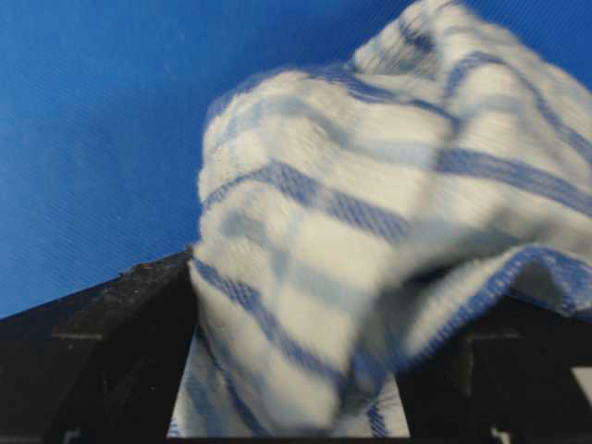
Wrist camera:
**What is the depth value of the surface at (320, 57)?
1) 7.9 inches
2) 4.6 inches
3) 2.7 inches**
1

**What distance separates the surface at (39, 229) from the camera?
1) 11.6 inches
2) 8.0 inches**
2

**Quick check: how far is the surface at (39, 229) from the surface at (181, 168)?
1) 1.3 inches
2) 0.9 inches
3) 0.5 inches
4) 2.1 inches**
4

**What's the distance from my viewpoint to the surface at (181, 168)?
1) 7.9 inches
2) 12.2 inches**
1

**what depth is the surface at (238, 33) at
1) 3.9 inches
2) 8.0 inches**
2

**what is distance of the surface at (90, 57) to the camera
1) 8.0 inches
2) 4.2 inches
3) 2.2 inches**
1

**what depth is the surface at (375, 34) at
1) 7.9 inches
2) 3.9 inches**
1

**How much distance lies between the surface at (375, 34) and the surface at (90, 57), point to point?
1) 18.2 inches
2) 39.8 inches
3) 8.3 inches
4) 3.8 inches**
4

